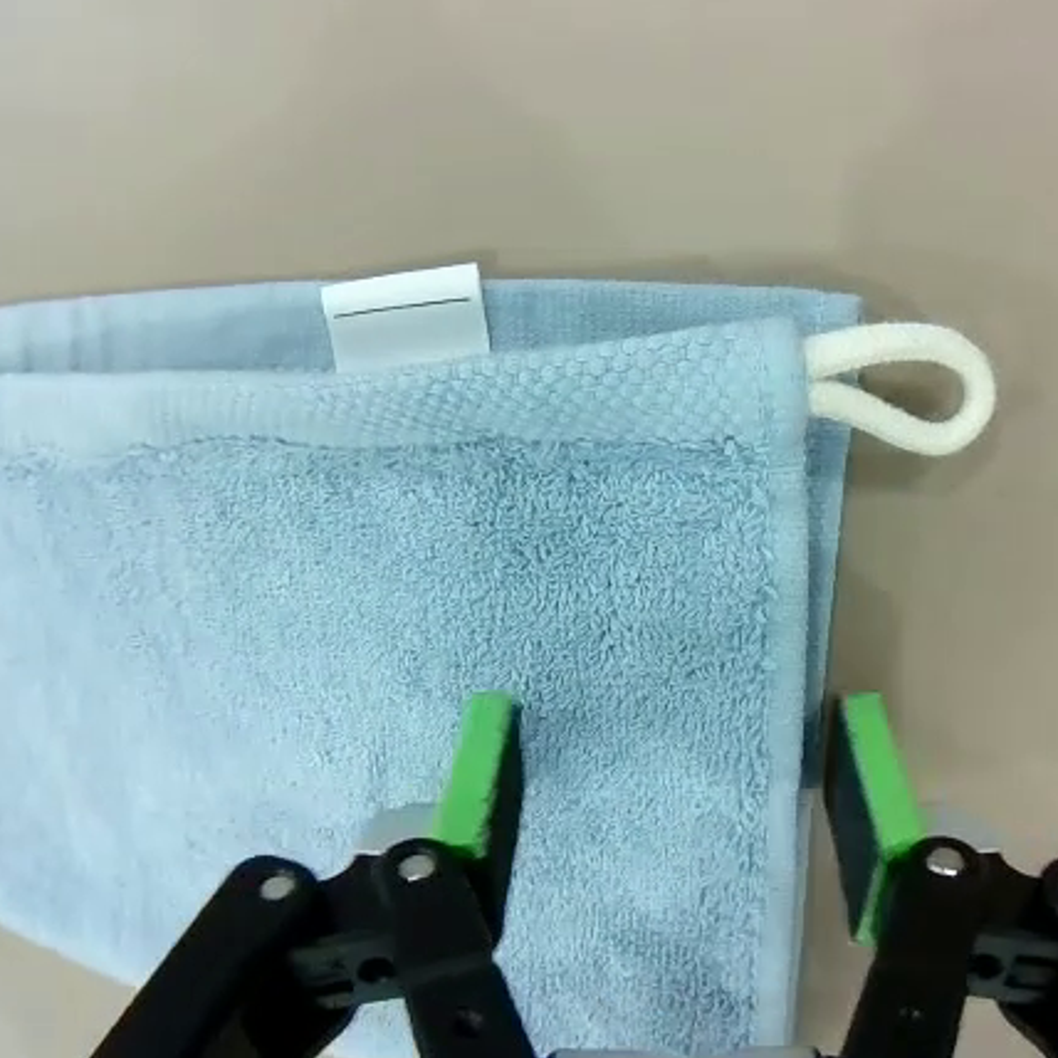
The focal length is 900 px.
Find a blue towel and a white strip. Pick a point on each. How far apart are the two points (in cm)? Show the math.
Blue towel: at (196, 582), depth ≈ 17.2 cm
White strip: at (851, 349), depth ≈ 12.9 cm
Offset across the image ≈ 13.2 cm
Depth offset = 17.2 - 12.9 = 4.3 cm
Straight-line distance = √(offset across the image² + depth offset²) = √(13.2² + 4.3²) = 13.9 cm
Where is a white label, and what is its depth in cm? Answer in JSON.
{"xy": [416, 317], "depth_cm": 15.2}
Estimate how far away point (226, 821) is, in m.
0.184
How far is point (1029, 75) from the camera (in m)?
0.126
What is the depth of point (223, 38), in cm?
15.1
